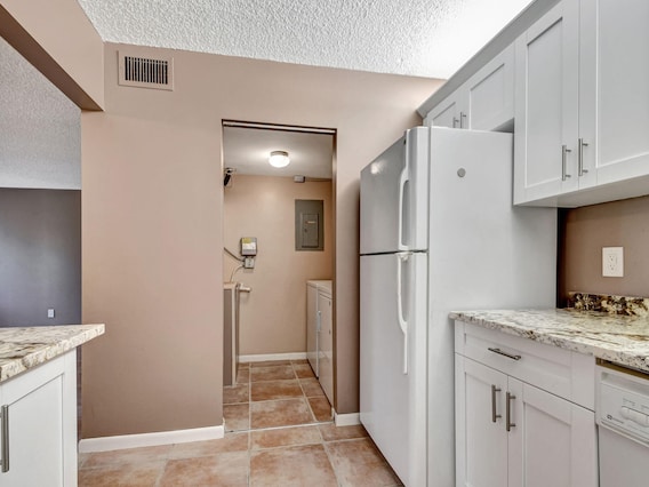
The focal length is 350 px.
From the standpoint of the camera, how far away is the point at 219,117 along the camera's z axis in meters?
2.31

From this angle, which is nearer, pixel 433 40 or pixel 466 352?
pixel 466 352

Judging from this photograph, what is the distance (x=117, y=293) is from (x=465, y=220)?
206 centimetres

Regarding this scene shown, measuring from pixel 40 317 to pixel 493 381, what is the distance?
6.66m

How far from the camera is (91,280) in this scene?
2135mm

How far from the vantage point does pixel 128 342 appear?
217 centimetres

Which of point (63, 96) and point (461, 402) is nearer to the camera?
point (461, 402)

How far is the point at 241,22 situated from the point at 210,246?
1.33 m

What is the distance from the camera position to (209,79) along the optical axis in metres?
2.29

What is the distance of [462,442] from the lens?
154 cm

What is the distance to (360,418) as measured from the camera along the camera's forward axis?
7.88ft

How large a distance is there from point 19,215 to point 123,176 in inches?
192

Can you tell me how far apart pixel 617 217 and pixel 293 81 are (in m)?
2.00

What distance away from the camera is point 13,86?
249cm

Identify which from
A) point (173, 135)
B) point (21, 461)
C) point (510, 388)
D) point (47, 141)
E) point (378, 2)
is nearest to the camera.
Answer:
point (21, 461)

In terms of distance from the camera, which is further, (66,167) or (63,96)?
(66,167)

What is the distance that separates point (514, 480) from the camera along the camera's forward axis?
4.15ft

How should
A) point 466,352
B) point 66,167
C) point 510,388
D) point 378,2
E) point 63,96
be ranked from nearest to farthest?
point 510,388, point 466,352, point 378,2, point 63,96, point 66,167

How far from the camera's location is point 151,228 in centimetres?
221

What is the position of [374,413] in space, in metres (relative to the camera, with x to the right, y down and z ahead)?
(0.29, 1.01, 2.09)

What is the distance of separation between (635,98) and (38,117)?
402 cm

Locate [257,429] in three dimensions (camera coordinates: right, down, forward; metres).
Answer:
(-0.46, 1.28, 2.41)

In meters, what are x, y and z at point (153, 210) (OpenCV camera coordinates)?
(-1.09, -0.21, 2.21)
